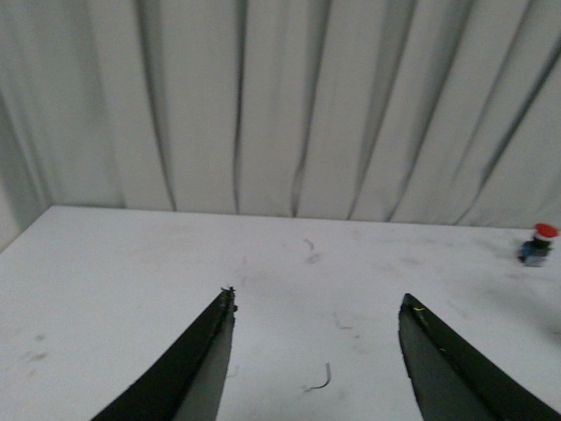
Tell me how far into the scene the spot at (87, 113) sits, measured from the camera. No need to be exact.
It's about 23 inches away.
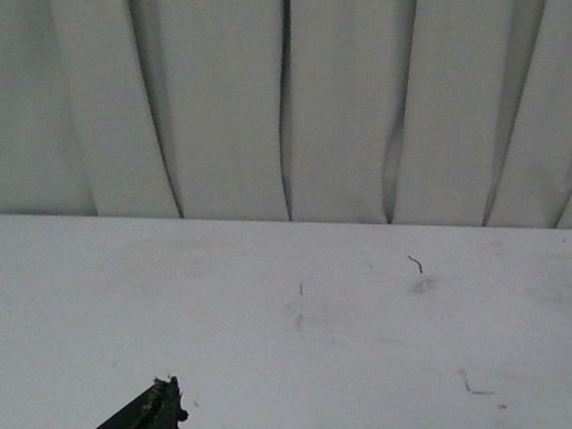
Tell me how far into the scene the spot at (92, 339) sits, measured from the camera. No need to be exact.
It's about 21 inches away.
